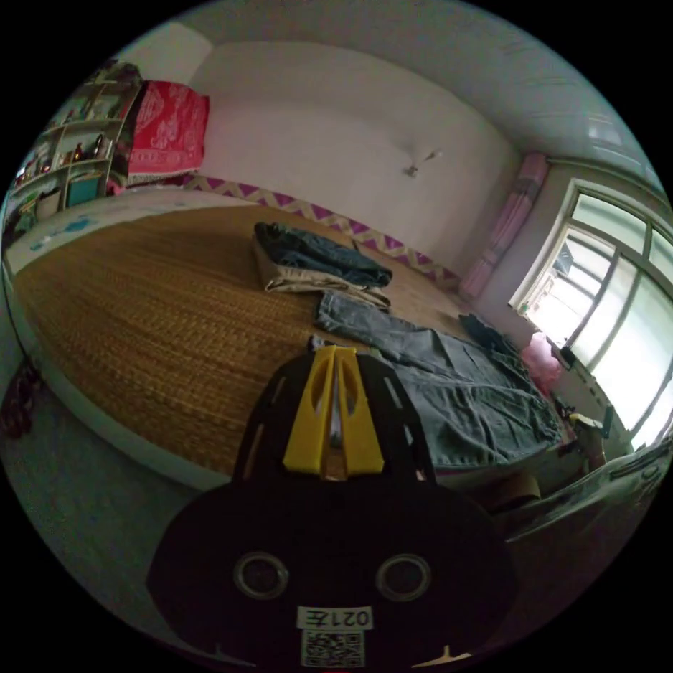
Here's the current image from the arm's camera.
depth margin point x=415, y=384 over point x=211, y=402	8.5 inches.
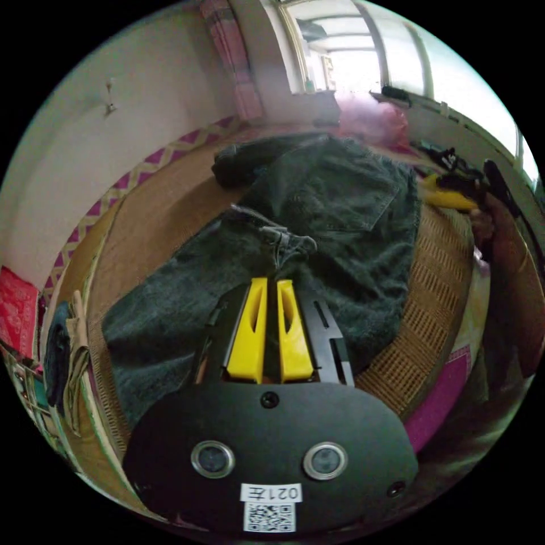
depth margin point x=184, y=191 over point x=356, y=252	13.5 inches.
